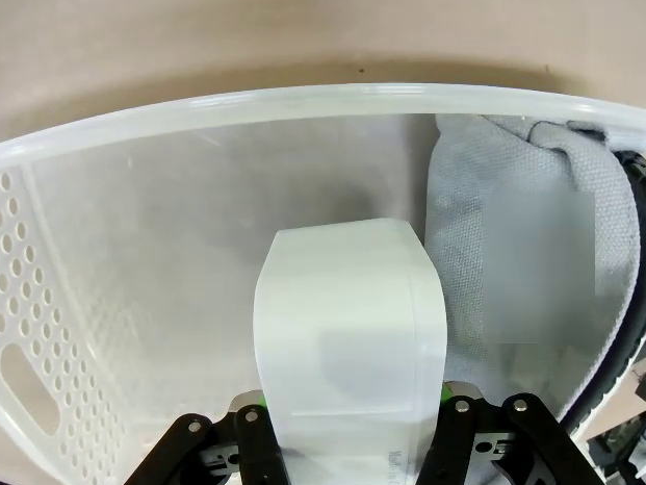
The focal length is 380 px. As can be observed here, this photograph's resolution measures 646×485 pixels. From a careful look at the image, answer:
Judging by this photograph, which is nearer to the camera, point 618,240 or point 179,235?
point 618,240

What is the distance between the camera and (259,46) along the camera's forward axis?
0.129 m

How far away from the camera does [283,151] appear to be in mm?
148

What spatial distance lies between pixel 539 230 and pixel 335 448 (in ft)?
0.295

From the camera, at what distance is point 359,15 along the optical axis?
127 millimetres

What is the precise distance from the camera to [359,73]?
0.452 ft

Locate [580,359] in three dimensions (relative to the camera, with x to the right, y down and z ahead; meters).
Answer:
(0.083, 0.037, 0.098)

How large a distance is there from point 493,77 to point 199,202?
139 mm

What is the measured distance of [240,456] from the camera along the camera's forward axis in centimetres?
8.4

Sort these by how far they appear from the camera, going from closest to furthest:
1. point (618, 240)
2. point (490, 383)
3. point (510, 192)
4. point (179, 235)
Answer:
point (618, 240)
point (510, 192)
point (490, 383)
point (179, 235)

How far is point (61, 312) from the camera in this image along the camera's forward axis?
158mm

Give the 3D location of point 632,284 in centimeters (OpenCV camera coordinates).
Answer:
(8.7, 1.1, 8.0)

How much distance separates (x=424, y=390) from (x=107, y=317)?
0.164 metres

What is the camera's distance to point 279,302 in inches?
3.50

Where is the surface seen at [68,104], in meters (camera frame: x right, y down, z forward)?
(-0.107, -0.059, 0.126)

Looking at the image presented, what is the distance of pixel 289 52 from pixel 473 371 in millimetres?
147

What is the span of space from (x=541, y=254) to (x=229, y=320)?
0.472 ft

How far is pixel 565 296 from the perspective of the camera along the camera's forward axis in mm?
103

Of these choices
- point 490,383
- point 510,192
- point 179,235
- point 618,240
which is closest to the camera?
point 618,240

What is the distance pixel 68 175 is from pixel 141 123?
0.101 m

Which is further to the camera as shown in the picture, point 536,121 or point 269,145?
point 269,145

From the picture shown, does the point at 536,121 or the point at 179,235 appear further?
the point at 179,235

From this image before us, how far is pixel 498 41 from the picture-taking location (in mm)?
135
